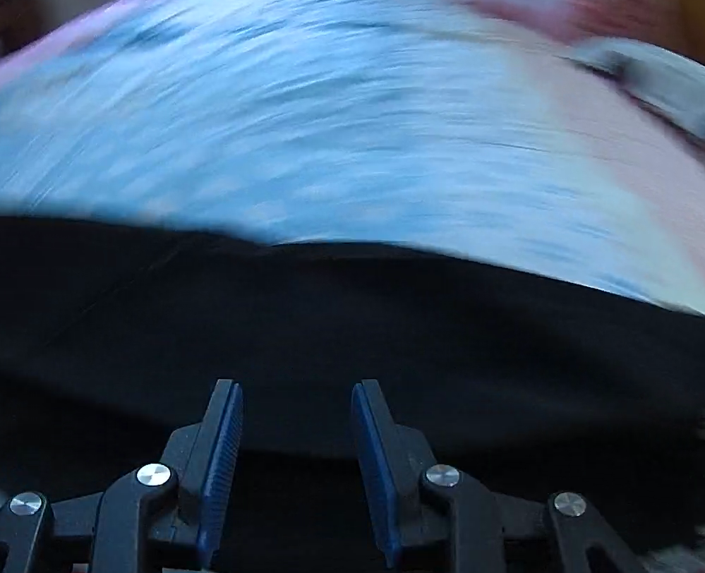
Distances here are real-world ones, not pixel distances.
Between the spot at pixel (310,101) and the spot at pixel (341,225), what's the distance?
0.246 meters.

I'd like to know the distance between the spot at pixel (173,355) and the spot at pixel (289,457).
0.093 meters.

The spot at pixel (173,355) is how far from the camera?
0.230 meters.

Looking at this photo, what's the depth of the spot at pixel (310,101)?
0.489 meters.

